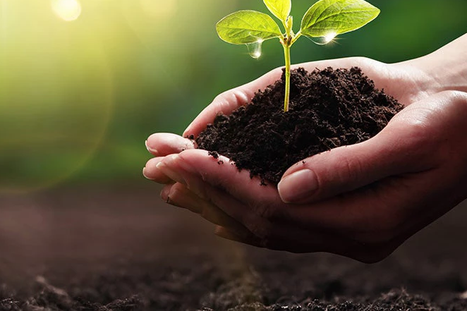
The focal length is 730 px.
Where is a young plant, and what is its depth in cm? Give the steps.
Pixel: (312, 22)
Edges: (217, 32), (378, 11)
Span in the image = sqrt((378 - 217)^2 + (32 - 11)^2) = 162 px
Physical span: about 8.1 cm
Depth = focal length * physical span / span in the image = 730 * 8.1 / 162 = 36.5 cm
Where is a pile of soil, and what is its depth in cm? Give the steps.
Pixel: (303, 124)
Edges: (198, 147), (391, 96)
Span in the image = sqrt((391 - 198)^2 + (147 - 96)^2) = 200 px
Physical span: about 10.1 cm
Depth = focal length * physical span / span in the image = 730 * 10.1 / 200 = 36.9 cm
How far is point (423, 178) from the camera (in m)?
0.33
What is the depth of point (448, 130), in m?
0.32
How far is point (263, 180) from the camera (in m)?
0.34
